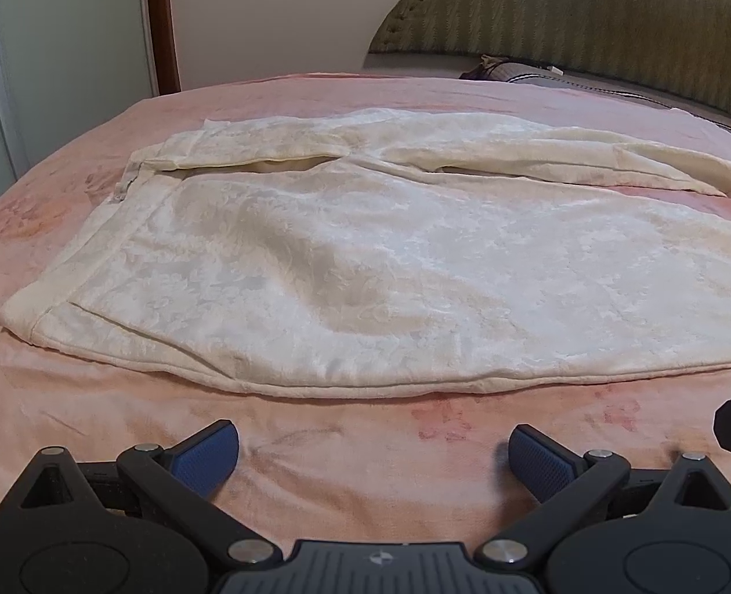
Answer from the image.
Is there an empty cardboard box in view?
no
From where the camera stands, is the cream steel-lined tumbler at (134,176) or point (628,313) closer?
no cream steel-lined tumbler visible
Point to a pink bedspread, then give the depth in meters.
(327,457), 0.144m
